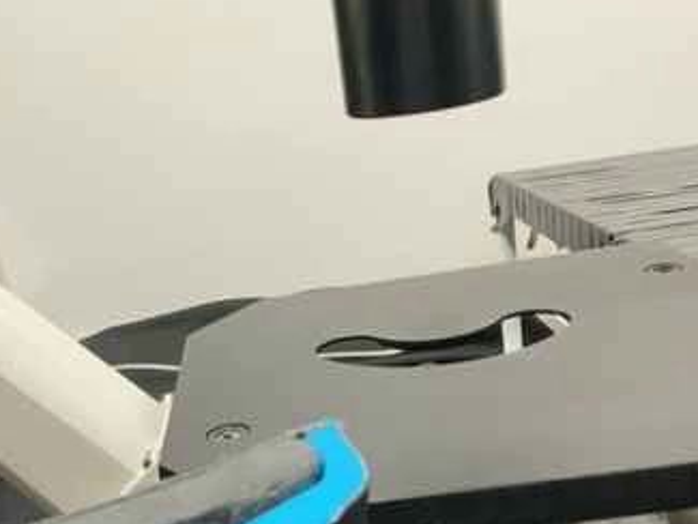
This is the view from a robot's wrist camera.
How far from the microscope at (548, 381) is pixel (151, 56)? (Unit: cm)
approx. 89.3 cm

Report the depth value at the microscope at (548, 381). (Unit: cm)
approx. 27.8 cm

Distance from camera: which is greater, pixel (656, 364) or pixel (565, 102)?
pixel (565, 102)

